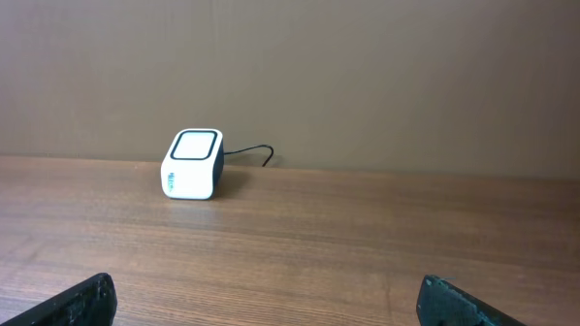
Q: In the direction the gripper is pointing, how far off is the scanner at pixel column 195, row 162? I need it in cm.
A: 40.2 centimetres
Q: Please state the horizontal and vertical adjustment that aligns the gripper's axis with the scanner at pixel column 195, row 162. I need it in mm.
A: 119 millimetres left and 126 millimetres down
